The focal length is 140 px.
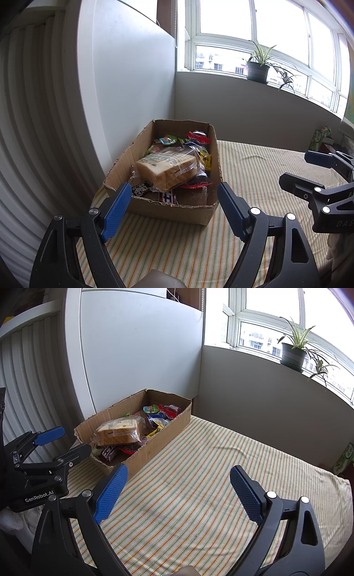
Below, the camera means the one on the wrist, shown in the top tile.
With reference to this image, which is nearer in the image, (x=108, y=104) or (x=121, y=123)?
(x=108, y=104)

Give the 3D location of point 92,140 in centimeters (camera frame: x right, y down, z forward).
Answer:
(-13.0, -1.1, 18.8)

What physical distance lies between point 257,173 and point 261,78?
2.085ft

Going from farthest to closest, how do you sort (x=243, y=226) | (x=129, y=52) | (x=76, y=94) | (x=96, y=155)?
(x=129, y=52), (x=96, y=155), (x=76, y=94), (x=243, y=226)

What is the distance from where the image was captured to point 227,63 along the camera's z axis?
3.921ft

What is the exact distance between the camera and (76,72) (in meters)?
0.128

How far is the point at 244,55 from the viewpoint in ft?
3.581

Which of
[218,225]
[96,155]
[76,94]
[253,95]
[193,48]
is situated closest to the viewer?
[76,94]

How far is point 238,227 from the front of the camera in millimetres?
64

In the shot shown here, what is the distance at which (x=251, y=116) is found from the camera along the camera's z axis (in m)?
0.715

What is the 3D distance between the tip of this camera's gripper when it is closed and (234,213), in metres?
0.069

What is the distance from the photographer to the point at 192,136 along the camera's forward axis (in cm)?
30.8

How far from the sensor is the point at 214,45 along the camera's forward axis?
1088 mm

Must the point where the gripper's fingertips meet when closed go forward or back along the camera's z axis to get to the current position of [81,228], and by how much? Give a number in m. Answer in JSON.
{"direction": "back", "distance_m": 0.078}

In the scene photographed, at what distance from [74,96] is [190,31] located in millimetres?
1459

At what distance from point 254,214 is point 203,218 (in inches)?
4.38

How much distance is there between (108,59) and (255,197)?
1.259ft

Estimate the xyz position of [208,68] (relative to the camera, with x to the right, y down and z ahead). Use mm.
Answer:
(365, -853, 1279)

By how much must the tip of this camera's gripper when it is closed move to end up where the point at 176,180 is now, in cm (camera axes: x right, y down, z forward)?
(0.2, 1.3, 6.3)

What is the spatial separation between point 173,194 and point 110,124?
174mm

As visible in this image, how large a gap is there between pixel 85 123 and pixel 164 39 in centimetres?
50.7

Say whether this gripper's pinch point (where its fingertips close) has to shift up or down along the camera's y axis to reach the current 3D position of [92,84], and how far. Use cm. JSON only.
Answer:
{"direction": "up", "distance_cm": 13.1}

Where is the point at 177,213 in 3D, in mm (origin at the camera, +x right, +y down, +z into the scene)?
(3, 85, 161)

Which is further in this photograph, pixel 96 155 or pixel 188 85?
pixel 188 85

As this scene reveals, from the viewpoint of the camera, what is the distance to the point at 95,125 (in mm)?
192

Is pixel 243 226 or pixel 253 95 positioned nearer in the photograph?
pixel 243 226

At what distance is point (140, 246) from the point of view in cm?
15.1
